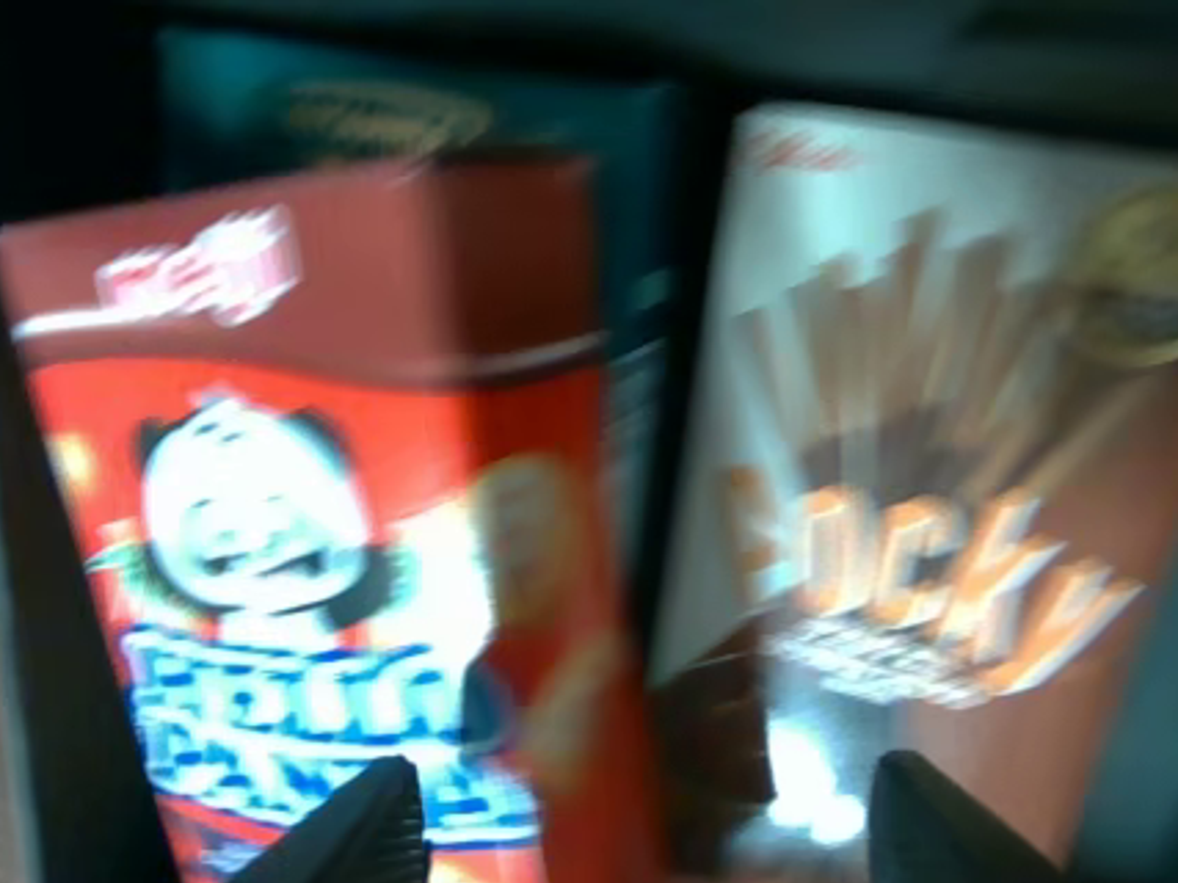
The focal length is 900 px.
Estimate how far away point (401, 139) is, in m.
0.131
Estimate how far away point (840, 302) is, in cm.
13.5
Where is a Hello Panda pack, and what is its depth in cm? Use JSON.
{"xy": [307, 343], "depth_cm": 9.6}
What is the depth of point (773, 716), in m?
0.160
